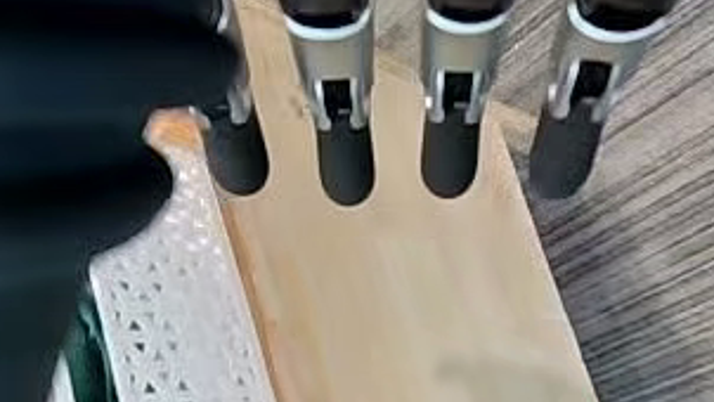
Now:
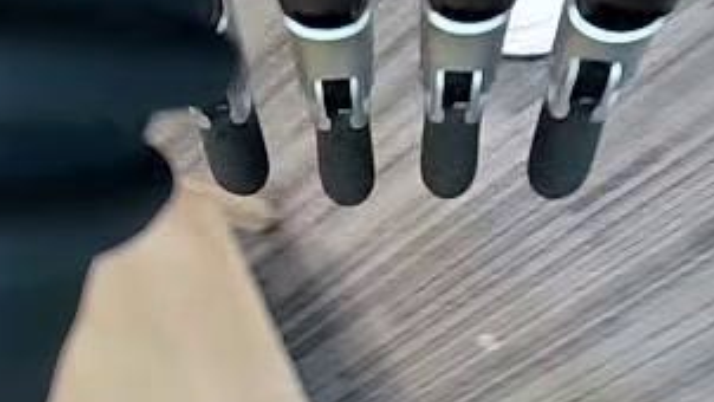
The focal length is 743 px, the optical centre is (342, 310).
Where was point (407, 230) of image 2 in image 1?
[706, 158]
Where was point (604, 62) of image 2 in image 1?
on the gripper
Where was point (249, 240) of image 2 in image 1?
[517, 162]
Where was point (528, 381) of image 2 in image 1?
out of view
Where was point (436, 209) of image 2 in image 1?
out of view
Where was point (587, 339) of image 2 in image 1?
out of view
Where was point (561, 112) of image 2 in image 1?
on the gripper
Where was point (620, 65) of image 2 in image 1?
on the gripper
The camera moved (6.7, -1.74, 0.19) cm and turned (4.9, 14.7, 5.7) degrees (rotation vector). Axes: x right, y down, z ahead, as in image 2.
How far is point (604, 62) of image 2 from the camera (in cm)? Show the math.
Match in image 1: it moves with the camera, so can't triangulate
Estimated depth: about 13.9 cm
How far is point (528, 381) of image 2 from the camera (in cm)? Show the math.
Match in image 1: out of view, so can't triangulate
Estimated depth: about 69.0 cm
